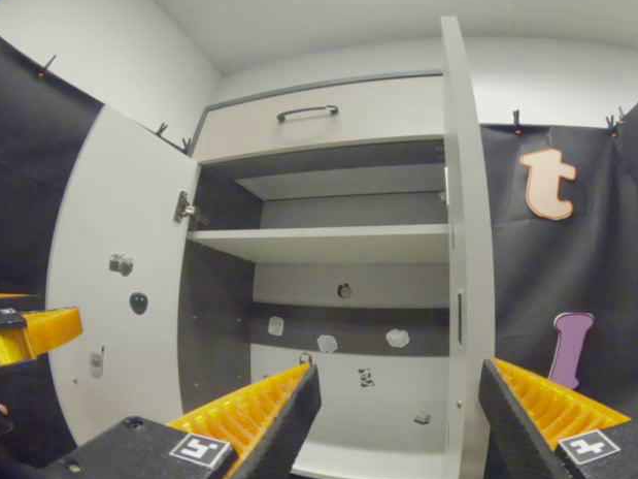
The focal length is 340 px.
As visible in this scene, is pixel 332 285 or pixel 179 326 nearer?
pixel 179 326

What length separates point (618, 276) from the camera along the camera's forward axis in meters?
0.636

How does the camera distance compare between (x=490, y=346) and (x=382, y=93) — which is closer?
(x=490, y=346)

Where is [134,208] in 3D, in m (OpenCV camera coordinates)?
(-0.281, -0.050, 0.438)

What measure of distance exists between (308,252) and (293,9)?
1.922 metres

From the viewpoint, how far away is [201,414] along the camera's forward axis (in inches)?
3.82

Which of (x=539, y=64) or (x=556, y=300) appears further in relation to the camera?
(x=539, y=64)

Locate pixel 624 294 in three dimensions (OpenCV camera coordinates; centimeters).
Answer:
(84.6, 19.0, 61.6)

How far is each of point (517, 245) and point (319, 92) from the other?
0.679 meters

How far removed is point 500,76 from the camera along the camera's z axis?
143.0 centimetres

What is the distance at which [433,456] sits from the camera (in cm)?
47.8

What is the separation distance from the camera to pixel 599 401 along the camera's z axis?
57.2 cm

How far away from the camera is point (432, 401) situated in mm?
524

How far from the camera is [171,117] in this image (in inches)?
71.43

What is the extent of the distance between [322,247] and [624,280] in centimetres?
86.3

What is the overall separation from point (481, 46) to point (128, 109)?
2.172 metres

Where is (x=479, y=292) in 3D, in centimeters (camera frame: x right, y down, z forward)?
(8.1, 3.1, 15.0)

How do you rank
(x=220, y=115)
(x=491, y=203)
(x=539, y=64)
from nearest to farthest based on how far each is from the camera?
(x=220, y=115)
(x=491, y=203)
(x=539, y=64)

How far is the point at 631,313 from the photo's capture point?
592 mm

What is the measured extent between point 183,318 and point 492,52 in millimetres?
2170

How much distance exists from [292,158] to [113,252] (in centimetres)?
33.2

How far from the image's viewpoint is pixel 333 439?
56.9 centimetres

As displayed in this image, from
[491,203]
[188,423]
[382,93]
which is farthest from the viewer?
[491,203]
